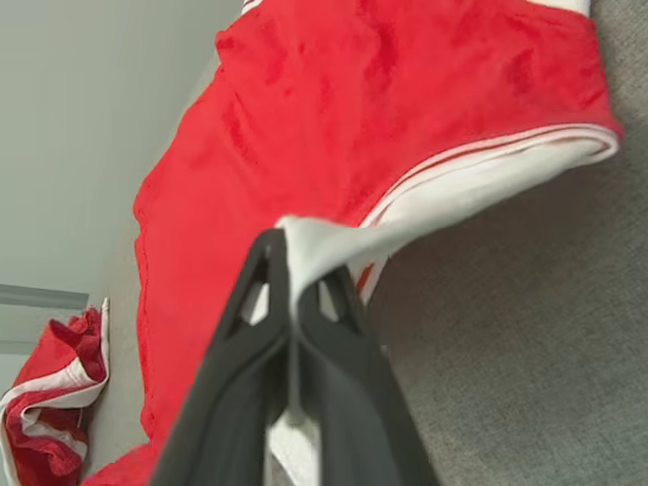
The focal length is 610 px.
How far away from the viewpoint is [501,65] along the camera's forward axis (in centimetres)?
22.0

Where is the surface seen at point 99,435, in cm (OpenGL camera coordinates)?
(-21.9, -18.9, -59.2)

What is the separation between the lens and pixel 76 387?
0.575 m

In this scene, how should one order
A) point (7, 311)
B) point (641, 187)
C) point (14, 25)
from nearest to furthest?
point (641, 187) < point (14, 25) < point (7, 311)

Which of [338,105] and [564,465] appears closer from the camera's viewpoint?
[564,465]

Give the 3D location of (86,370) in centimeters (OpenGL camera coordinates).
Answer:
(-22.9, -12.3, -57.8)

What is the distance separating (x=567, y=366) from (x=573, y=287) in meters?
0.025

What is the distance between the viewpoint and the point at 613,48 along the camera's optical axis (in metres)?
0.193

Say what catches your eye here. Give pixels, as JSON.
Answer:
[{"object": "white sleeve cloth", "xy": [333, 240]}]

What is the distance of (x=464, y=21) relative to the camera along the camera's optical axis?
9.47 inches

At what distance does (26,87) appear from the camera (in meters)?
0.797

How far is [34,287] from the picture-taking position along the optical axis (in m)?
1.149

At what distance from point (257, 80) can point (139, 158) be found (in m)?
0.629

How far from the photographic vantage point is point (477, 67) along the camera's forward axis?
0.753 ft

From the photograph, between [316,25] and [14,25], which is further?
[14,25]

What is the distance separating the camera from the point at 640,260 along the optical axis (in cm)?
18.2

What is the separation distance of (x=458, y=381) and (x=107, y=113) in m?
0.772

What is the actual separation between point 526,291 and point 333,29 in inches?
6.65
